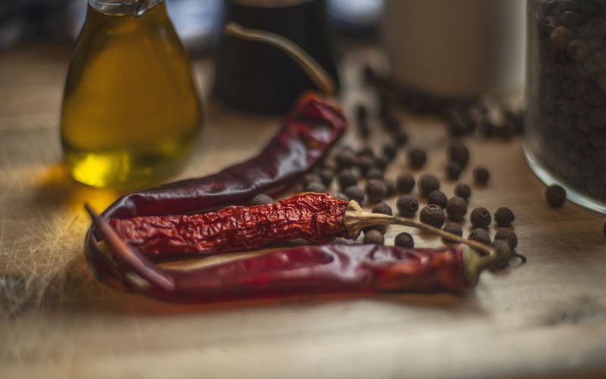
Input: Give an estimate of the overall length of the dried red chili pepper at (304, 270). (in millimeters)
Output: 110mm
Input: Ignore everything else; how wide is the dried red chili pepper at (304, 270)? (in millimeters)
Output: 13mm
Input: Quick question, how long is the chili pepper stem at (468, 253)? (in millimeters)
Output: 49mm
